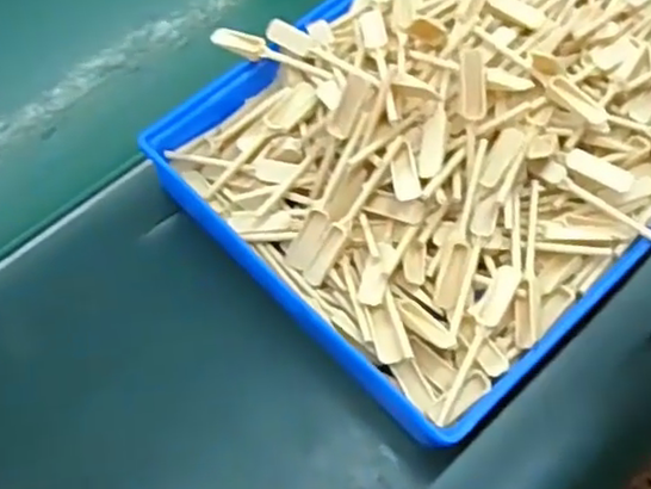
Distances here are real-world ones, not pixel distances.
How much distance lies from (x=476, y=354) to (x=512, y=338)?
2.7cm

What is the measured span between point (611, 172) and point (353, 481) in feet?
0.685

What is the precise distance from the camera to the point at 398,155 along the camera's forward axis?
0.399 meters

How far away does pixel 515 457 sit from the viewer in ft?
1.312

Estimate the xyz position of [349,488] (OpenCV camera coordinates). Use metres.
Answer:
(0.012, 0.121, 0.380)

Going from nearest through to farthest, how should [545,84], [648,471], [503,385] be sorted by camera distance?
[503,385] < [545,84] < [648,471]

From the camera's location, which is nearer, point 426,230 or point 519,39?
point 426,230

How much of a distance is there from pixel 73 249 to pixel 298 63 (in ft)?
0.546

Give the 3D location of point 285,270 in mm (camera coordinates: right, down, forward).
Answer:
(-22, 14, 408)

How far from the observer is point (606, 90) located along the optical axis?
44.1 cm

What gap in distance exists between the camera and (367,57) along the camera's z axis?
423 mm

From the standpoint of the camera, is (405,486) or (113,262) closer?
(405,486)

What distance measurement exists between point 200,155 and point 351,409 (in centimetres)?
16.7

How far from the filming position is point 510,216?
40.1 centimetres

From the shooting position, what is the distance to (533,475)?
1.312 ft

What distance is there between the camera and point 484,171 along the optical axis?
1.324ft

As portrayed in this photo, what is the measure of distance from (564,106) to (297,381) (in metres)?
0.205

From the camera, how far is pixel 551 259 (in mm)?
408

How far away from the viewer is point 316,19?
1.544 feet

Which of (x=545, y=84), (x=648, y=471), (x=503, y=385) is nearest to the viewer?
(x=503, y=385)

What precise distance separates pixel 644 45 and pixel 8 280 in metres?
0.384

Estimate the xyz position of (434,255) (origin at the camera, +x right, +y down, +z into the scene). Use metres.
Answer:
(0.057, 0.006, 0.404)

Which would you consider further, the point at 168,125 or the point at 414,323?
the point at 168,125
